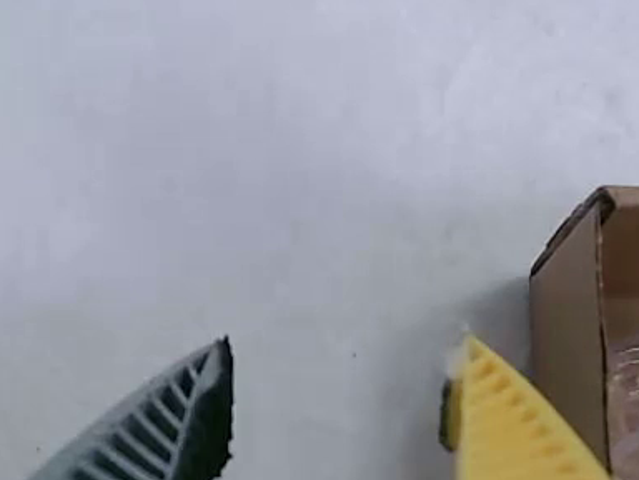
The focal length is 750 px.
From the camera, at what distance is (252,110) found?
0.218m

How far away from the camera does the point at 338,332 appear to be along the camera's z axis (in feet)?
0.654

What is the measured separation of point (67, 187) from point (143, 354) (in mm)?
52

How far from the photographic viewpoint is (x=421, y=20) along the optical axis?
0.762 ft

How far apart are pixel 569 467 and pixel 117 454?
6.2cm

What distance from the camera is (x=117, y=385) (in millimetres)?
194

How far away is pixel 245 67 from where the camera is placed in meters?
0.223

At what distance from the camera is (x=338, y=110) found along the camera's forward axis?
0.724ft

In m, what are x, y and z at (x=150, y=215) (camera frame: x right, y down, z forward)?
(-0.047, -0.007, 0.206)

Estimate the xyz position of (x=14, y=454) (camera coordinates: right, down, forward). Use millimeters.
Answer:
(-76, 53, 185)

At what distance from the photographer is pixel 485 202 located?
21.5 cm

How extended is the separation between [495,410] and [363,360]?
7.8cm

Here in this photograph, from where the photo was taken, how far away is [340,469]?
0.188 meters

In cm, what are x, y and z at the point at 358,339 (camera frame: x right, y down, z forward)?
(1.0, 2.6, 19.9)

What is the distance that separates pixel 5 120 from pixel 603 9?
7.14 inches

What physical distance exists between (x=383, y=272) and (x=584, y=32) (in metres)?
0.099

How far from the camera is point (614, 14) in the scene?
237 mm

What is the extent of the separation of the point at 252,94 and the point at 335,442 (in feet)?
0.330
